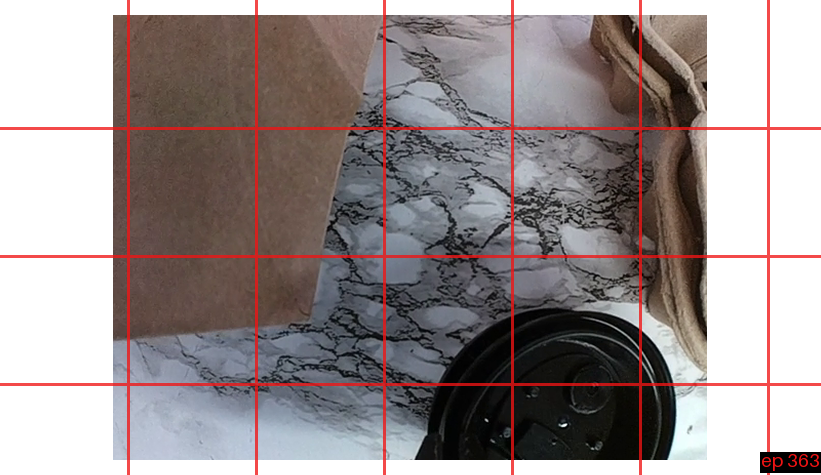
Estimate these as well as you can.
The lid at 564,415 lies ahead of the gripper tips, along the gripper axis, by 0.7 inches.
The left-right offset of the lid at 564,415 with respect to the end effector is 1.6 inches to the right.
